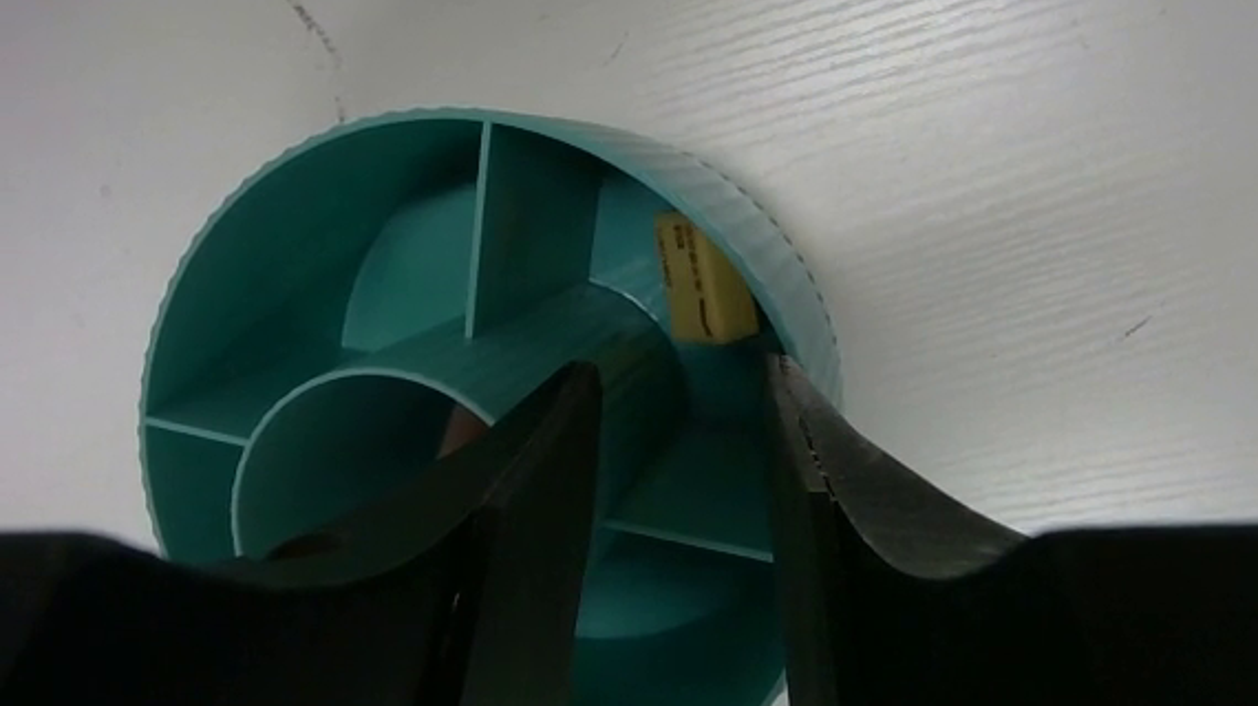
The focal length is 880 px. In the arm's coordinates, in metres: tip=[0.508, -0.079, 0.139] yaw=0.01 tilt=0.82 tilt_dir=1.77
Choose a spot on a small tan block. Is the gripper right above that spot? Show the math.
Small tan block: at (702, 283)
Where the gripper would land: (740, 328)
Error right in the image: about -0.008 m
Error up in the image: about 0.011 m
Image right, in the arm's axes = (cos(yaw), sin(yaw)) = (cos(0.01), sin(0.01)) = (1.000, 0.010)
Image up, in the arm's axes = (-sin(yaw), cos(yaw)) = (-0.010, 1.000)
Move = error right * image right + error up * image up = -0.008 * (1.000, 0.010) + 0.011 * (-0.010, 1.000) = (-0.008, 0.011) m
New position = tip + move = (0.508, -0.079) + (-0.008, 0.011) = (0.500, -0.068) m
Distance to move = sqrt((-0.008)^2 + 0.011^2) = 0.014 m
Lined up (within 0.02 m)? 0.014 < 0.02, so yes
